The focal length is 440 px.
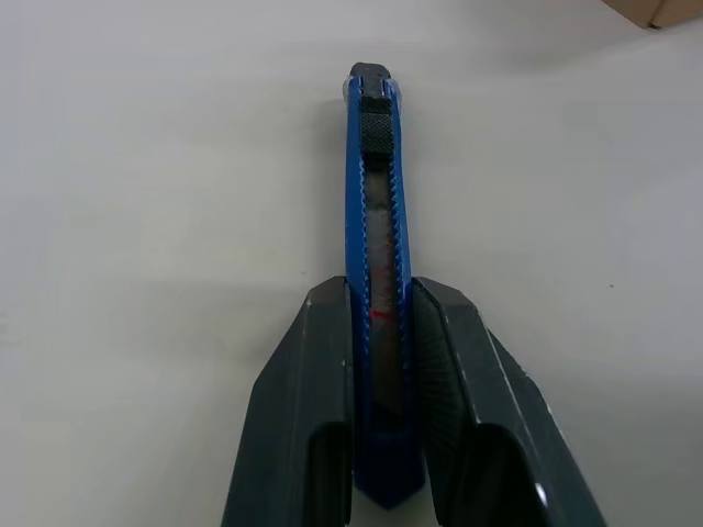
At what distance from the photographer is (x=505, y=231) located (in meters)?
0.115

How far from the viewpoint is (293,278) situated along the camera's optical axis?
108 millimetres

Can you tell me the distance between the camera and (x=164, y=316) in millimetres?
103

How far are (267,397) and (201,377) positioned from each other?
38 mm

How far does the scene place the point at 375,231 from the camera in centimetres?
10.1

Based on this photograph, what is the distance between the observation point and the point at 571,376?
0.309ft

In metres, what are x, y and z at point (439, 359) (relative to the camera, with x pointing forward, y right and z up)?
(0.068, 0.014, -0.015)

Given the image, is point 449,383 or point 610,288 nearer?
point 449,383

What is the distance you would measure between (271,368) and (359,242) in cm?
3.9

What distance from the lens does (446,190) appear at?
122mm

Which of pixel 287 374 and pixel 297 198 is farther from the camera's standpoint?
pixel 297 198

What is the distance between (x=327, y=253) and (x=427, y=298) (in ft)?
0.122

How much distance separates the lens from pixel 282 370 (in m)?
0.066

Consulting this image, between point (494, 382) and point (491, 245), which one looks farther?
point (491, 245)

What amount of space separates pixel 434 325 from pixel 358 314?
19mm

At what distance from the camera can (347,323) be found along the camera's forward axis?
7.2 centimetres

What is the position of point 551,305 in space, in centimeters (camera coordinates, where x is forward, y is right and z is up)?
(10.3, 4.8, -0.9)

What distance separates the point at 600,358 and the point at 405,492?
54 mm

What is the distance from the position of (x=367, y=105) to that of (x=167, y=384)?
0.282 feet

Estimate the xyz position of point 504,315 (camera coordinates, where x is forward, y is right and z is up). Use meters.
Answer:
(0.102, 0.036, -0.011)

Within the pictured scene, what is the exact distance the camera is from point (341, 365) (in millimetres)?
65
